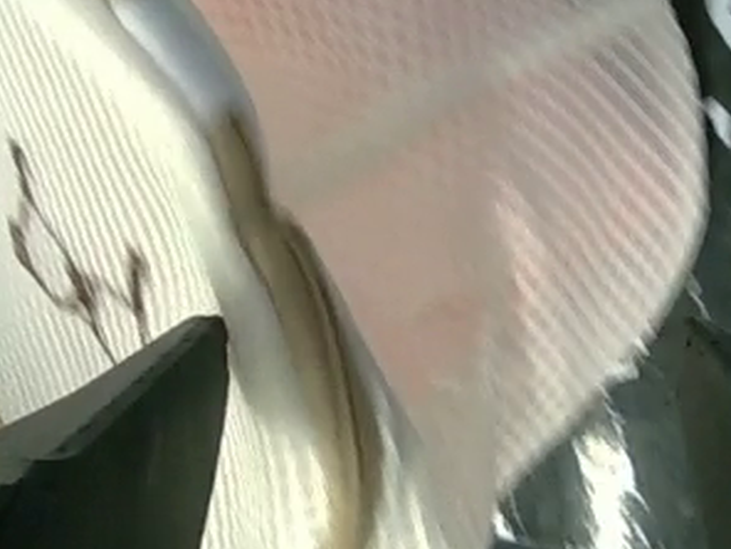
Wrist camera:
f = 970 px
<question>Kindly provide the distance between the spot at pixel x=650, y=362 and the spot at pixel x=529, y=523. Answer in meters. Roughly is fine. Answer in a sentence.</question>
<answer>The 3D distance between the spot at pixel x=650, y=362 and the spot at pixel x=529, y=523 comes to 0.09 meters.</answer>
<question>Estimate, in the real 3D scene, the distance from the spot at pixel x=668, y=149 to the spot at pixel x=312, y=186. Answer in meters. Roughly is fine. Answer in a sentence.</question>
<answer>Between the spot at pixel x=668, y=149 and the spot at pixel x=312, y=186, the distance is 0.10 meters.</answer>
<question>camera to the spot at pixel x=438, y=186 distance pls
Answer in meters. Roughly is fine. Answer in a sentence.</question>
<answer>The spot at pixel x=438, y=186 lies at roughly 0.18 meters from the camera.</answer>
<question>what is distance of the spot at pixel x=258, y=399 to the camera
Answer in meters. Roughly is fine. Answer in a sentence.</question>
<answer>From the viewpoint of this photo, the spot at pixel x=258, y=399 is 0.16 meters away.</answer>
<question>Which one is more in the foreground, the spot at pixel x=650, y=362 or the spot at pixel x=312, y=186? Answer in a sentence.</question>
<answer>Measured from the camera, the closer of the spot at pixel x=650, y=362 and the spot at pixel x=312, y=186 is the spot at pixel x=312, y=186.</answer>
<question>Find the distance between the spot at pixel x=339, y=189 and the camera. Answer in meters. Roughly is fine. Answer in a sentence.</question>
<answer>The distance between the lens and the spot at pixel x=339, y=189 is 0.17 meters.</answer>
